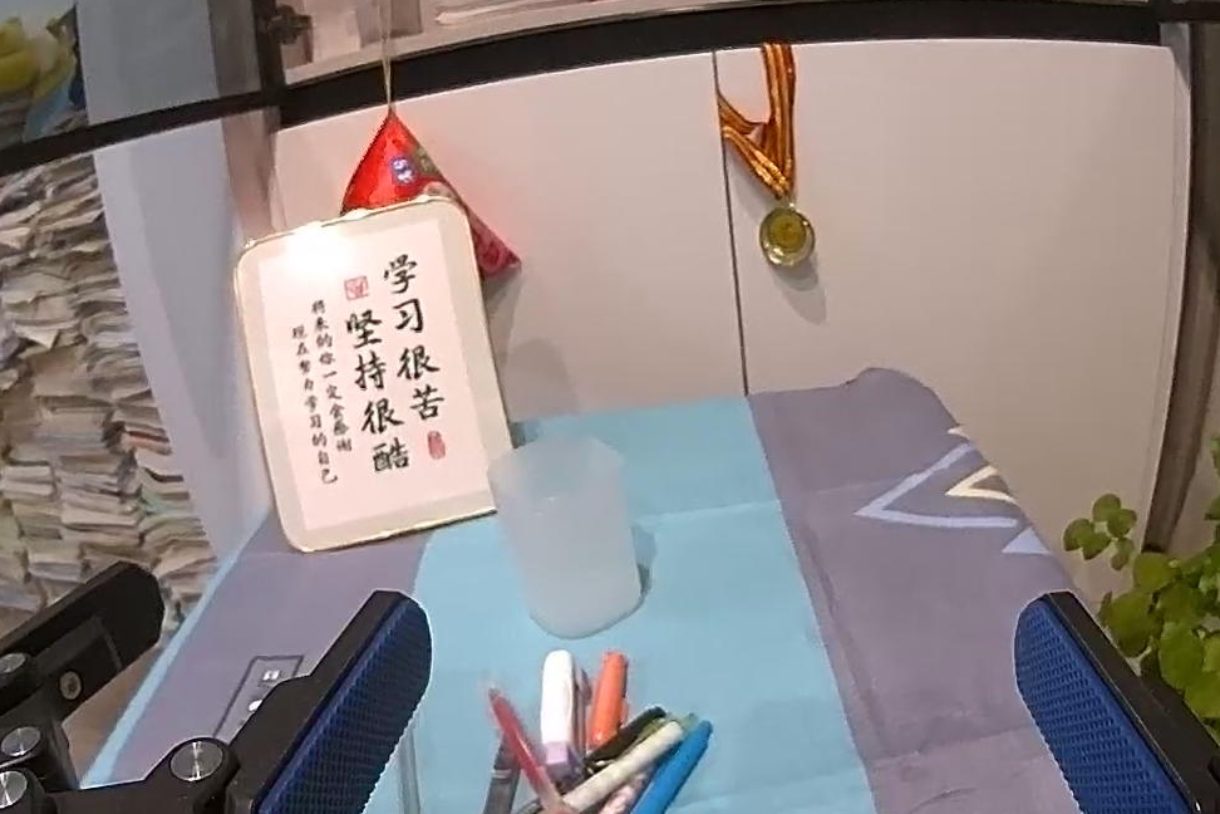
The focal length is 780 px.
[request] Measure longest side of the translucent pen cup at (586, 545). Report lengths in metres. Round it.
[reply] I'd put the translucent pen cup at (586, 545) at 0.12 m.
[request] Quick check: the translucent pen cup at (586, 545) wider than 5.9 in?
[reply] no
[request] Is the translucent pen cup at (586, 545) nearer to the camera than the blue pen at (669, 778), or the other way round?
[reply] the blue pen
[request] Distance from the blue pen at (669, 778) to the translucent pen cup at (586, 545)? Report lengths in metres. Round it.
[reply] 0.14 m
